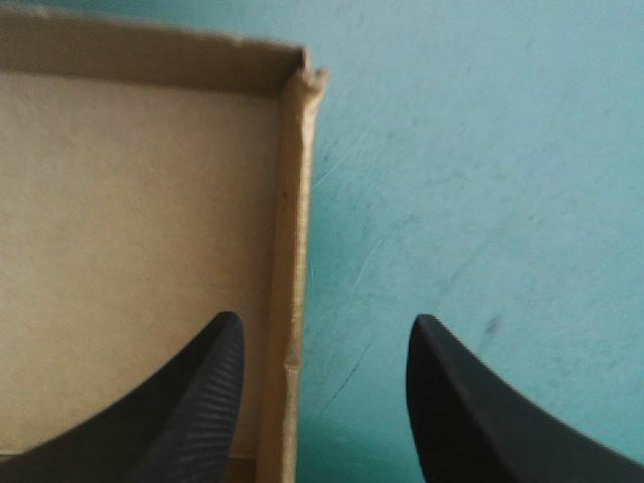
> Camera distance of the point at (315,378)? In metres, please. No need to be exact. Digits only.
0.24
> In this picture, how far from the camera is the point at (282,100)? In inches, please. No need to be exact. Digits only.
8
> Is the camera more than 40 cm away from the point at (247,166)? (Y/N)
N
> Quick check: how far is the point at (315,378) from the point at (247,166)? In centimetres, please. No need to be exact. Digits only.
10
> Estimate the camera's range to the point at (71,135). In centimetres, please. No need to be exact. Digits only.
21
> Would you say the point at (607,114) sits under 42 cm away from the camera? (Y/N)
Y
